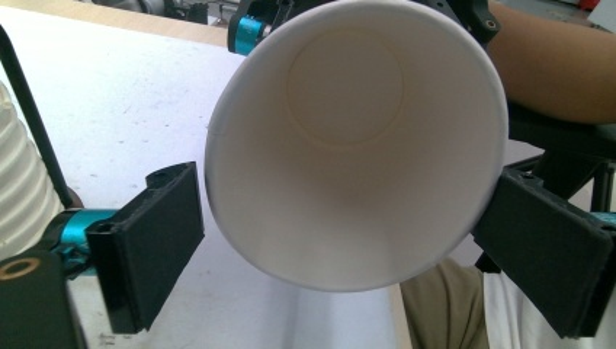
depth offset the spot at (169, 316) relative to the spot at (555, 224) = 107 mm
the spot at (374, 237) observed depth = 128 mm
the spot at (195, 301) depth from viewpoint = 188 mm
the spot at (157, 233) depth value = 75 mm
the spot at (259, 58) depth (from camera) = 78 mm
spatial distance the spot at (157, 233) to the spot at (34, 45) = 422 mm
